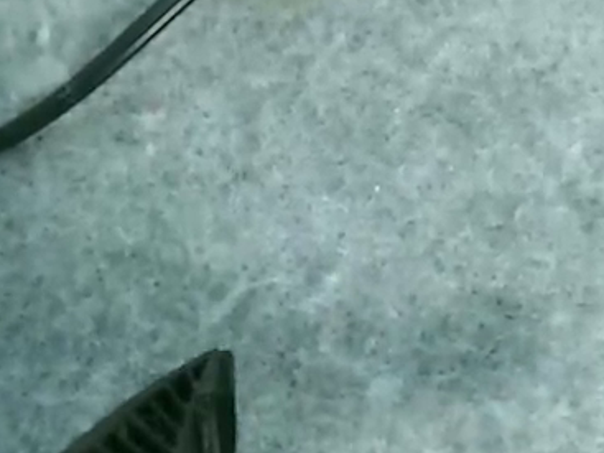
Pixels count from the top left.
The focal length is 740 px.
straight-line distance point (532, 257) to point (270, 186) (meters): 0.052
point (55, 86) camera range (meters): 0.142
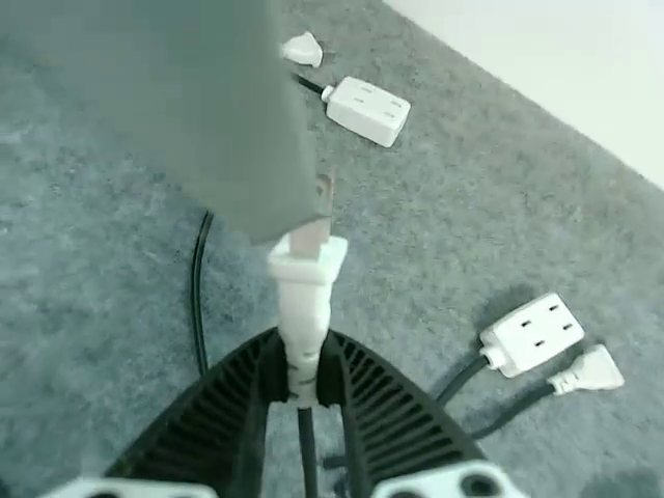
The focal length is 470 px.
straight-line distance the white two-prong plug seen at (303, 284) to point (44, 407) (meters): 0.148
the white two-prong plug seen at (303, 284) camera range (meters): 0.110
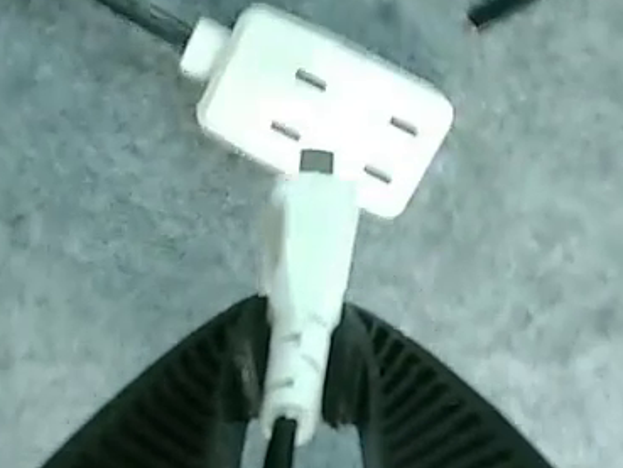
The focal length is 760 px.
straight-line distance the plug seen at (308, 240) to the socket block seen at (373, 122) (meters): 0.047
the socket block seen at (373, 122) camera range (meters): 0.157
